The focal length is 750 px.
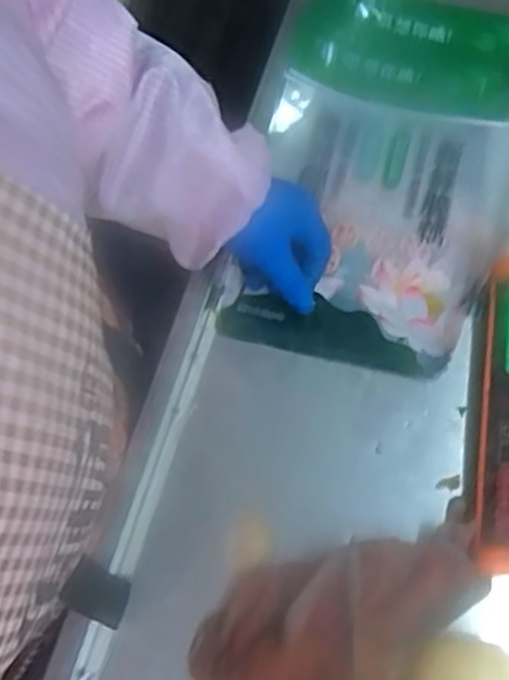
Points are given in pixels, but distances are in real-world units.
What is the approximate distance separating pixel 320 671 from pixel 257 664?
1.65 inches

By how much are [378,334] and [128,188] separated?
0.220m

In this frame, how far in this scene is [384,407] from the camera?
1.883ft

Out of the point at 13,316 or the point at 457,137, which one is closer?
the point at 13,316

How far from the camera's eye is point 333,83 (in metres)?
0.661

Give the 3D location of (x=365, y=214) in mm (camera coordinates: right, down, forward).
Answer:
(95, -105, 619)

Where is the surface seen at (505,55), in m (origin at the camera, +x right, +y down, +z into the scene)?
(0.231, -0.262, 0.653)

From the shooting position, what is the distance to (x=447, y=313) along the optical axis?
57.7cm

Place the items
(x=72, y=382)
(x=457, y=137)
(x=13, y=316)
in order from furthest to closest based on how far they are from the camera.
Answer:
(x=457, y=137) > (x=72, y=382) > (x=13, y=316)

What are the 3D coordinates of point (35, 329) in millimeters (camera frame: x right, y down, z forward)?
(-80, -5, 302)

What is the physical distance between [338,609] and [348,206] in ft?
1.033

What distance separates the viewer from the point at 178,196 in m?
0.503

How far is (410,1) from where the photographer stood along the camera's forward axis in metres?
0.675

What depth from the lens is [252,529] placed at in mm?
565

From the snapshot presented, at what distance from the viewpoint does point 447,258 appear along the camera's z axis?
1.944 feet

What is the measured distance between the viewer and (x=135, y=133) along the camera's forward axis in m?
0.479

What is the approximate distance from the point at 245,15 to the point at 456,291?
57.2cm

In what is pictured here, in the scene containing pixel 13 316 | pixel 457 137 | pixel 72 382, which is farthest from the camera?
pixel 457 137

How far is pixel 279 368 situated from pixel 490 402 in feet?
0.545

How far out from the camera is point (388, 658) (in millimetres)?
499

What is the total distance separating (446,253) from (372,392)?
0.425ft
